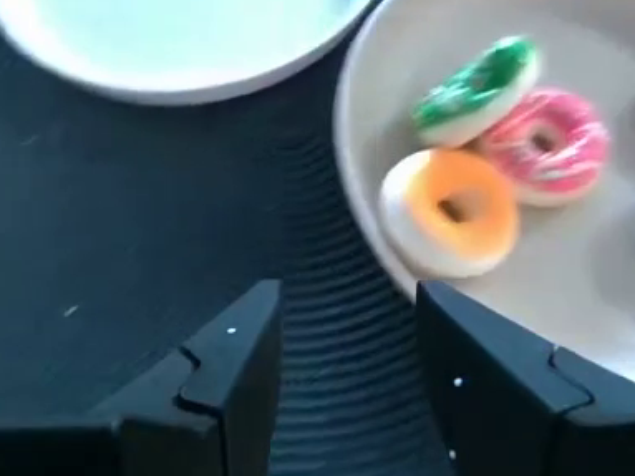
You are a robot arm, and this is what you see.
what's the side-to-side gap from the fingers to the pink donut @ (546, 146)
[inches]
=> 3.3 inches to the right, roughly.
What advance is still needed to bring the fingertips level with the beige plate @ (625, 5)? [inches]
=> 6.2 inches or so.
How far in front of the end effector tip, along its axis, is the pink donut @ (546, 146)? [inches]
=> About 4.2 inches.
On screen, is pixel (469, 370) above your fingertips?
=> No.
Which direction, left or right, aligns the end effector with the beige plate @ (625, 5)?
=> Right, as far as I can tell.
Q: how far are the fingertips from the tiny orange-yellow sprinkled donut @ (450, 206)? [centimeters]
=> That's about 9.7 centimeters.
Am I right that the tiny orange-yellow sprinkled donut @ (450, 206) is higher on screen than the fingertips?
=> Yes.
